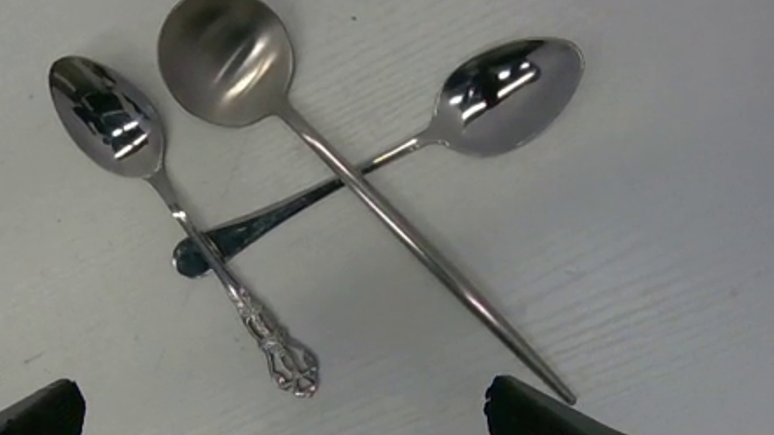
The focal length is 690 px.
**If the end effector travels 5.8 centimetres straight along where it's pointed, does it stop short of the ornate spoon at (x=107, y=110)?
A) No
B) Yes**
B) Yes

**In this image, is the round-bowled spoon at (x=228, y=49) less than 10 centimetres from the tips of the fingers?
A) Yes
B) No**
B) No

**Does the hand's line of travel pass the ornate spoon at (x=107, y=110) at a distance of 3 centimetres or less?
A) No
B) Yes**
A) No

